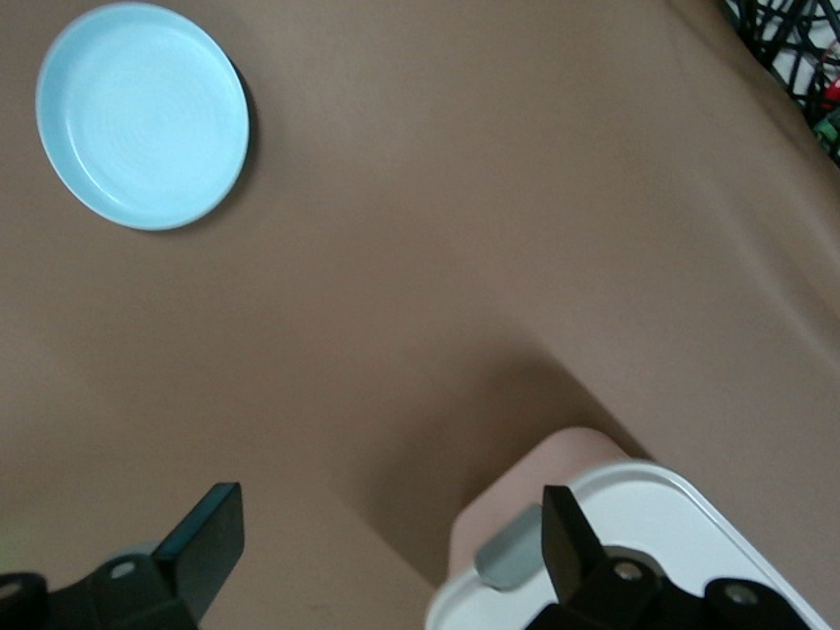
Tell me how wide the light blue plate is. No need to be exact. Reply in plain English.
The light blue plate has a width of 186 millimetres.
